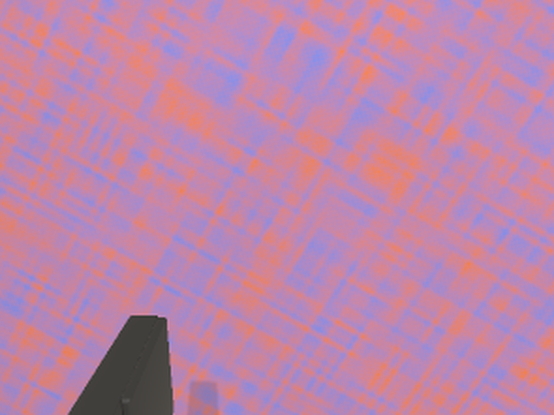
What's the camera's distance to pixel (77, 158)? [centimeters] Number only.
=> 22.6
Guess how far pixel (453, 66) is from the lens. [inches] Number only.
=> 8.0
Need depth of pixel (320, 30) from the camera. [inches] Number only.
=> 8.0
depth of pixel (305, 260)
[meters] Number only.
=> 0.227
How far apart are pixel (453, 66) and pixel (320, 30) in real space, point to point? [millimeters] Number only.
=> 34
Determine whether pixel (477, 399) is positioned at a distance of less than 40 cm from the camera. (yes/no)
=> Yes.
